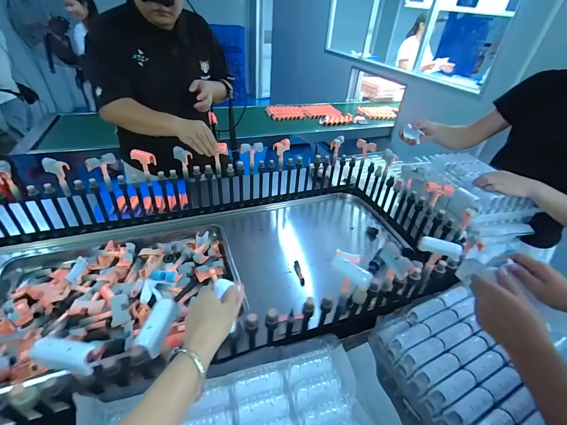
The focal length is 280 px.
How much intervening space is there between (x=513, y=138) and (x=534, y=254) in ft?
1.428

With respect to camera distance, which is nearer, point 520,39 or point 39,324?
point 39,324

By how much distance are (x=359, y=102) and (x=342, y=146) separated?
23.66 inches

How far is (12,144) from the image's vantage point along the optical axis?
5.892 feet

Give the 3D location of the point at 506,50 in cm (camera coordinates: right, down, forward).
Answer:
(110.7, -80.6, 139.3)

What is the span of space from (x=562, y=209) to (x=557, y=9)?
3.014 feet

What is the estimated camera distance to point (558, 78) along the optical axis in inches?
34.02

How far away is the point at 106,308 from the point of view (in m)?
0.691

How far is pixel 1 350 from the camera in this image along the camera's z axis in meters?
0.576

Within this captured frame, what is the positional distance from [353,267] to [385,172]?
61.9cm

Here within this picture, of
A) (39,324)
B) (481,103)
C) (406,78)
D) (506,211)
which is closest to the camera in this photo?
(39,324)

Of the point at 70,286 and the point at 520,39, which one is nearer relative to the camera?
the point at 70,286

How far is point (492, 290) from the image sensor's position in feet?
1.519

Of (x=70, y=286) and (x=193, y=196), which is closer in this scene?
(x=70, y=286)

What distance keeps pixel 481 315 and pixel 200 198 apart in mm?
874

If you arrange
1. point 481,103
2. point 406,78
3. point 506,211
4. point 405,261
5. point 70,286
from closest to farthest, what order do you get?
point 405,261, point 70,286, point 506,211, point 481,103, point 406,78

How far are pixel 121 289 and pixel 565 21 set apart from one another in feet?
5.962

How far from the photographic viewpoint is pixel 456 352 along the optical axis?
20.39 inches

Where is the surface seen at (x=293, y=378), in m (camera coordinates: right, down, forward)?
(0.016, 0.251, 0.425)

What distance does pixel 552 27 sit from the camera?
1.144 metres

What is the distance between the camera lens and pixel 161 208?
100.4cm

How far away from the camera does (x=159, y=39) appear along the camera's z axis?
96.6 cm

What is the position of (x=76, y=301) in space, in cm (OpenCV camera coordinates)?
(-51.6, 22.2, 70.1)
